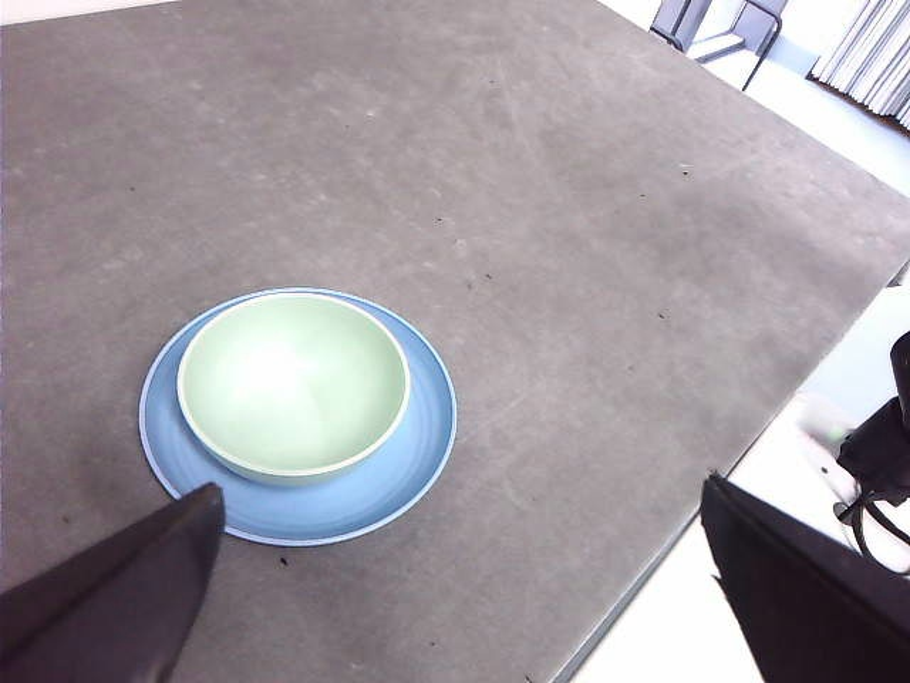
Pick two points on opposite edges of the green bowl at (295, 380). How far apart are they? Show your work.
Actual size ≈ 14.2 cm
Edge pixels: (194, 434), (392, 335)
Size in pixels = √((392 − 194)² + (434 − 335)²) = 221 px
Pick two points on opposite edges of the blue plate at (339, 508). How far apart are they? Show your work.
Actual size ≈ 20.4 cm
Edge pixels: (140, 416), (455, 416)
Size in pixels = 455 − 140 = 315 px
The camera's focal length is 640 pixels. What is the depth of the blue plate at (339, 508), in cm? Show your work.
Distance = focal length × actual size / size in pixels = 640 × 20.4 / 315 = 41.4 cm
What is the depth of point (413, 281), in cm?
55.2
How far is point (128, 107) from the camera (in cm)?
61.3
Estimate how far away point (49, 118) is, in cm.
57.7
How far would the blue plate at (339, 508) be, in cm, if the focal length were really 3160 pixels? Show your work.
Distance = focal length × actual size / size in pixels = 3160 × 20.4 / 315 = 204.6 cm
